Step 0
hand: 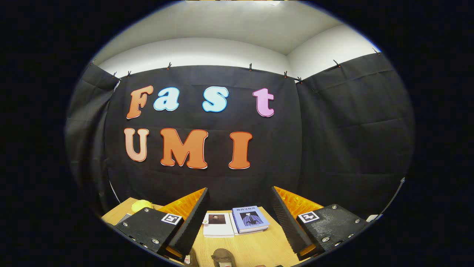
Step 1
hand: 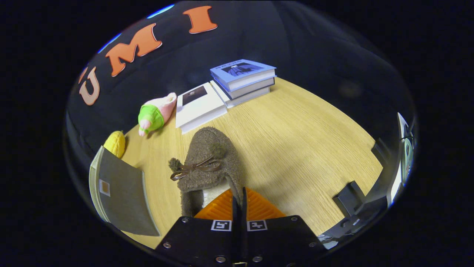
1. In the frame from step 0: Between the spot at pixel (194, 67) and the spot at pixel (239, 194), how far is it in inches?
Just about 50.4 inches.
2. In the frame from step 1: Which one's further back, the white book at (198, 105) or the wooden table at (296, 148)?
The white book is farther.
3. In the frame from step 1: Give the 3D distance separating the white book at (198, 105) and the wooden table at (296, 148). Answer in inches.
12.5 inches or so.
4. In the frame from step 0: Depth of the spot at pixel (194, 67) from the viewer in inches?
Maybe 33.8 inches.
